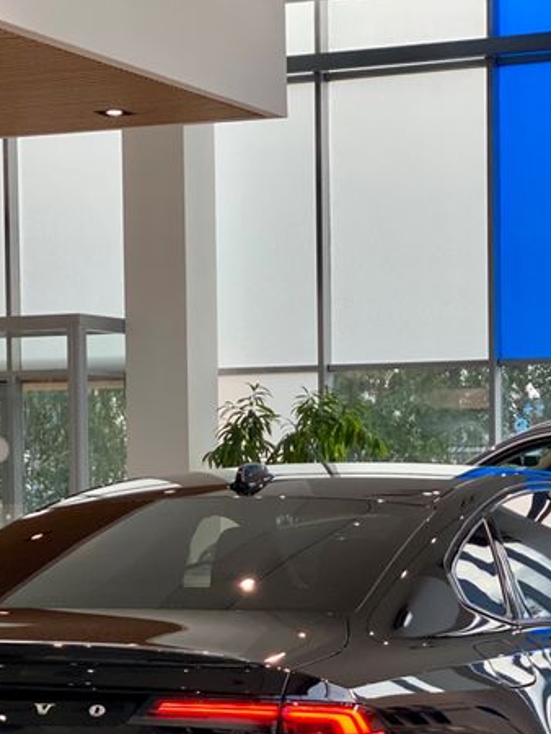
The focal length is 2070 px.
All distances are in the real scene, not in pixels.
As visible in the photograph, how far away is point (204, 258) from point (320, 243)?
4.57 metres

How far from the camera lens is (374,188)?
1708 centimetres

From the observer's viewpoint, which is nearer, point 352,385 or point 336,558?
point 336,558

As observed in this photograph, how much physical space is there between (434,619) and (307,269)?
12924 millimetres

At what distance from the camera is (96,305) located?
56.1ft

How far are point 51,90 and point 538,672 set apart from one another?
15.0 feet

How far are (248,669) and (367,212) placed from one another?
13321mm

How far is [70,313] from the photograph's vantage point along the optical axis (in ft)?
54.5

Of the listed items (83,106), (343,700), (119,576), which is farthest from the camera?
(83,106)

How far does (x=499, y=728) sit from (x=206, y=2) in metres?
4.69

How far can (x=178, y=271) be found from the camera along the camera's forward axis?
1241 centimetres

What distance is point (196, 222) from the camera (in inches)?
492

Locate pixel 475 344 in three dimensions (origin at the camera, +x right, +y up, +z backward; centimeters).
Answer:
(161, 17, -1672)

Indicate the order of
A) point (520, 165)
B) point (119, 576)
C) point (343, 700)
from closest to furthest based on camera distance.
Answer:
point (343, 700), point (119, 576), point (520, 165)

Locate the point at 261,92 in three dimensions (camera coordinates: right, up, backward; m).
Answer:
(-0.06, 1.13, -8.71)

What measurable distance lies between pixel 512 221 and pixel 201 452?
503cm

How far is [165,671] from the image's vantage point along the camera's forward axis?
155 inches

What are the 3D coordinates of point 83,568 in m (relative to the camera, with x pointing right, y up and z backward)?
(-0.44, -0.46, -4.73)

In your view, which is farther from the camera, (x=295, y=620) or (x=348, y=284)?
(x=348, y=284)

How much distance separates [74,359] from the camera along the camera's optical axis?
16245 millimetres

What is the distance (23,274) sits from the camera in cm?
1730

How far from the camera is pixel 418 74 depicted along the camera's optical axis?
1703 centimetres
